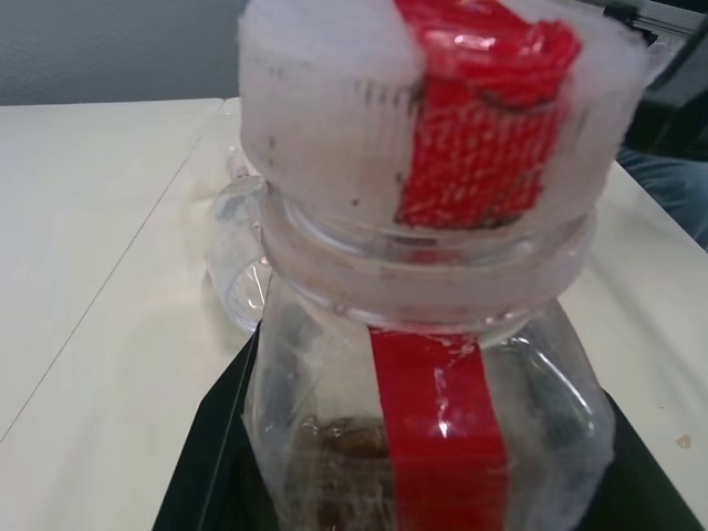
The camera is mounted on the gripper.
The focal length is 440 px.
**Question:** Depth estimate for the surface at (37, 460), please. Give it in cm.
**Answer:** 19.6 cm.

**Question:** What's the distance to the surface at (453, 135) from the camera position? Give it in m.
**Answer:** 0.112 m.

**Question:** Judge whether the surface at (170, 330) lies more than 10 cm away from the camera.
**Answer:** Yes.

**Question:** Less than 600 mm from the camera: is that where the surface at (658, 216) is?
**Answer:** Yes.

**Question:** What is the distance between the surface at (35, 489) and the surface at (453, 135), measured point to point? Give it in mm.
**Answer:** 221 mm.

